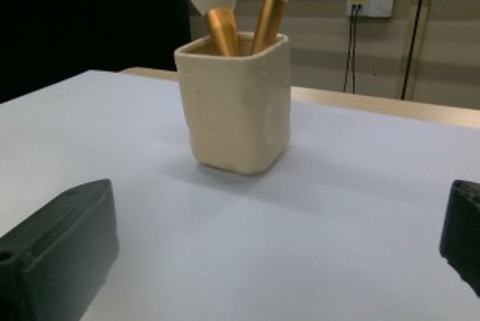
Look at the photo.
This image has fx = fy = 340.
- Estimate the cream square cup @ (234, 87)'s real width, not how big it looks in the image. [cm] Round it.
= 10
